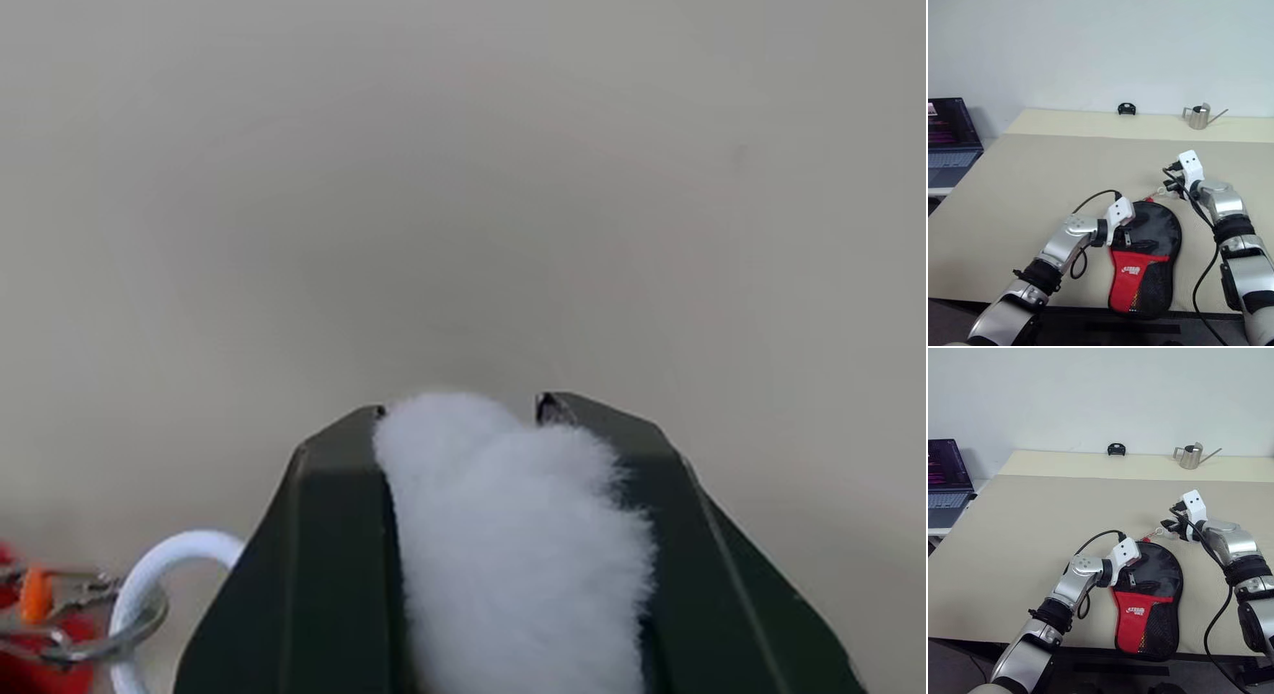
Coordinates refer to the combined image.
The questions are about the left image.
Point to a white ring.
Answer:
[161, 620]

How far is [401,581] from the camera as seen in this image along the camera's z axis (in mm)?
69

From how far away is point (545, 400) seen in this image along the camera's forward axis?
0.323ft

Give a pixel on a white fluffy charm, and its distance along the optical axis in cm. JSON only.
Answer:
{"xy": [500, 532], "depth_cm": 7.1}

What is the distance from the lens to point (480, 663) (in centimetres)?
6.5

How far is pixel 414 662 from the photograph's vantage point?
6.6 cm
